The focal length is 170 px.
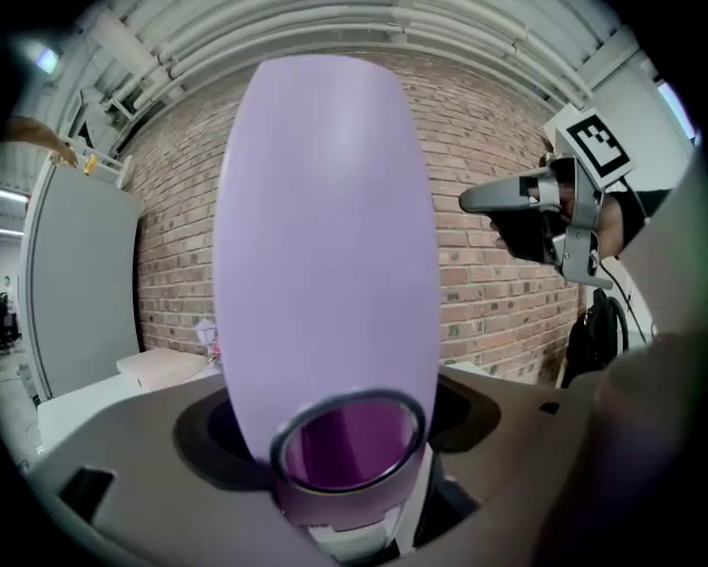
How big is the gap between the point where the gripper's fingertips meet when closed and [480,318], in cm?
56.7

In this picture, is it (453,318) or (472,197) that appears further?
(453,318)

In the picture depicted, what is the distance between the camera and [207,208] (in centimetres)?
48.7

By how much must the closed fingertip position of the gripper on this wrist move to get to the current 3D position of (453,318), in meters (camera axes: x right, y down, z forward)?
(0.311, 0.058, 0.370)

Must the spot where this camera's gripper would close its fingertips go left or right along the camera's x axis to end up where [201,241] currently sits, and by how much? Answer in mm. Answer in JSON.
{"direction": "left", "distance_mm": 569}

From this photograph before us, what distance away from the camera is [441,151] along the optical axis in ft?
1.578

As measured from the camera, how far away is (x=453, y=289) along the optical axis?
0.481 m

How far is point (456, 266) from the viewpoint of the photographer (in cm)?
48.1

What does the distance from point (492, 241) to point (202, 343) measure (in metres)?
1.043

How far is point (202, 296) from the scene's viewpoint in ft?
1.595

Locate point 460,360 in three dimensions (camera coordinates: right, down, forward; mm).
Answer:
(365, 261, 479)

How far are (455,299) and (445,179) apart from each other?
41.1cm

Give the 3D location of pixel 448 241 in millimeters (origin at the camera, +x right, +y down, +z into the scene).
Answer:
(305, -132, 481)

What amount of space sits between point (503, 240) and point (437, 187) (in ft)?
1.421

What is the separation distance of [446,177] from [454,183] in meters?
0.034

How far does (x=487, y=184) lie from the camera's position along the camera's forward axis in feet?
0.421

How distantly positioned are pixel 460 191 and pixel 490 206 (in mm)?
487

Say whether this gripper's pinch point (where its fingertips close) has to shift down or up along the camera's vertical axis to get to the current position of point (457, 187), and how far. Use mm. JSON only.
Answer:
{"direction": "up", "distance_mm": 389}

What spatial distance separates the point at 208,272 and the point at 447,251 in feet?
2.675

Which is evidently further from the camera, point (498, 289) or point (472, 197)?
point (498, 289)

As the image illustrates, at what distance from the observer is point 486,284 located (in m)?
0.480

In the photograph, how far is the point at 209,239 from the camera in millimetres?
487

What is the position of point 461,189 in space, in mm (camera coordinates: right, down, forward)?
(383, -329, 481)

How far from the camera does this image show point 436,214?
1.581ft
